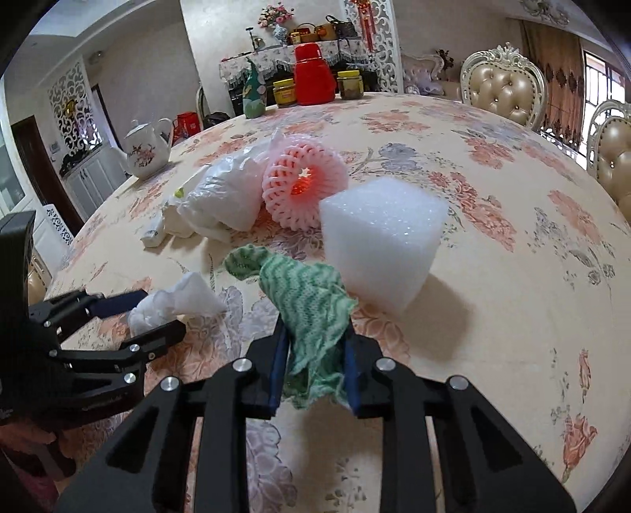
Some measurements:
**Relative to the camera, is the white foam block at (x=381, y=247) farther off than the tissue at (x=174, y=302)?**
No

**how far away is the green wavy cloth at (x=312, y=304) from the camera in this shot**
104 mm

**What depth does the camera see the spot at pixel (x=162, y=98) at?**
2519 mm

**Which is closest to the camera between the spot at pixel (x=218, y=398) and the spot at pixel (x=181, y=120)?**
The spot at pixel (x=218, y=398)

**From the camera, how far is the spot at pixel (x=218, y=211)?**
208 mm

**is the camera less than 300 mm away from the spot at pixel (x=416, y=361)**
Yes

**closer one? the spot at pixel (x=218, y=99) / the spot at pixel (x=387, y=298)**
The spot at pixel (x=387, y=298)

